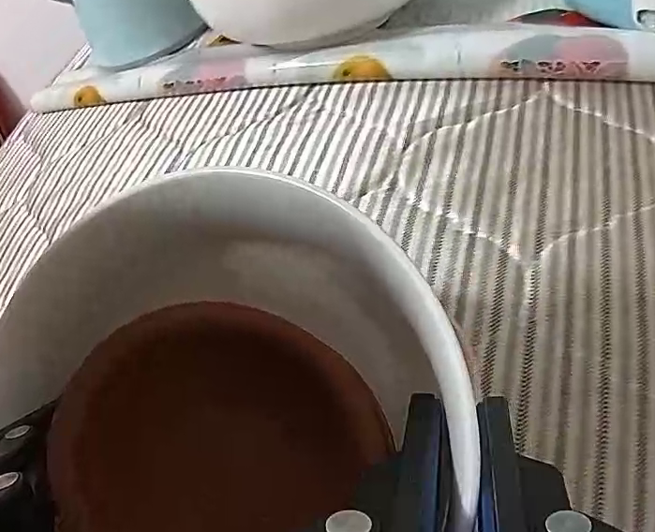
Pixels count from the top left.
Q: In this image, is the surface at x=565, y=297 over 42 cm away from the camera? Yes or no?
A: No.
Q: In this image, is the brown bowl at x=222, y=423 over 20 cm away from the camera? Yes or no?
A: No.
Q: In this image, is the surface at x=2, y=51 over 100 cm away from the camera? Yes or no?
A: No.
Q: In this image, is the surface at x=353, y=98 over 90 cm away from the camera? Yes or no?
A: No.
Q: In this image, is the surface at x=632, y=488 over 12 cm away from the camera? Yes or no?
A: Yes.
Q: In this image, is the surface at x=11, y=194 over 56 cm away from the camera? Yes or no?
A: No.
